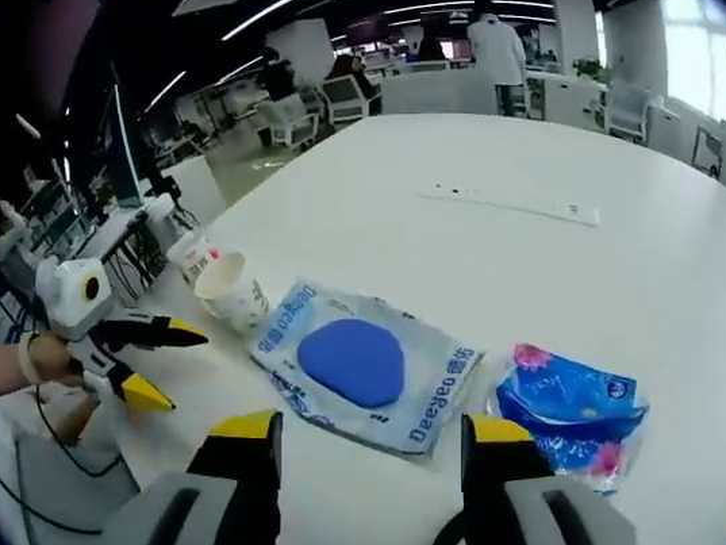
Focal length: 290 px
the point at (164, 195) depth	25.4 cm.
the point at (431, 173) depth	50.0 cm.
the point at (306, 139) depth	283.6 cm.
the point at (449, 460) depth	16.9 cm.
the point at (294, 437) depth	20.9 cm.
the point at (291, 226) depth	47.2 cm.
